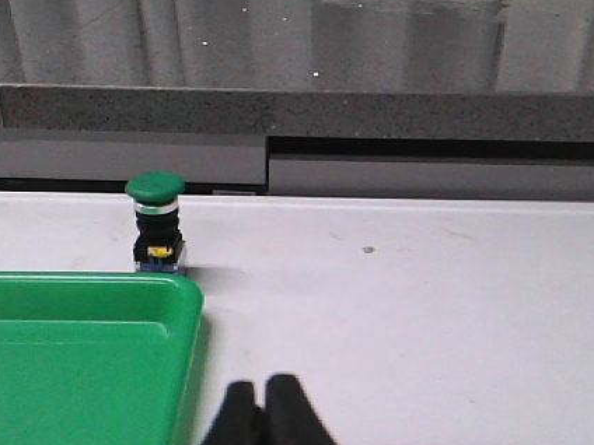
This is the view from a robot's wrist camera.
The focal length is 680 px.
Camera-wise, the spot at x=244, y=144 or the spot at x=171, y=259, which is closer?
The spot at x=171, y=259.
I need the actual distance from the spot at x=318, y=399 to the spot at x=349, y=91, not the on-screen one.
0.277m.
Out of the spot at x=545, y=389 and the spot at x=271, y=104, which one is the farther away?
The spot at x=271, y=104.
What's the camera's distance to the spot at x=318, y=399?
0.376m.
Compute the depth of the spot at x=233, y=142 in camera coordinates.
0.588m.
Has the spot at x=349, y=91 got more than 0.8m of space between it and the camera?
Nope.
